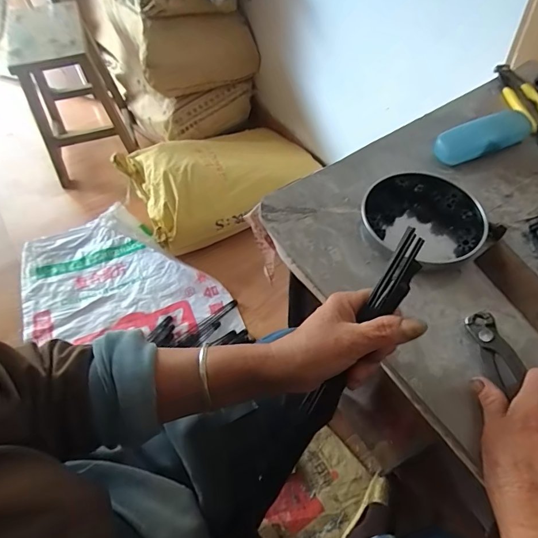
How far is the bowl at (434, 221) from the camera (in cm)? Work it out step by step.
Endpoints: (362, 219), (488, 219)
Actual size: about 15.1 cm
Size in the image = 488 - 362 = 126 px
Focal length: about 400 px
Distance = focal length * actual size / size in the image = 400 * 15.1 / 126 = 47.9 cm
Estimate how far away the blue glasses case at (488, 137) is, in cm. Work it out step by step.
Endpoints: (433, 154), (529, 119)
Actual size: about 14.1 cm
Size in the image = sqrt((529 - 433)^2 + (154 - 119)^2) = 102 px
Distance = focal length * actual size / size in the image = 400 * 14.1 / 102 = 55.3 cm
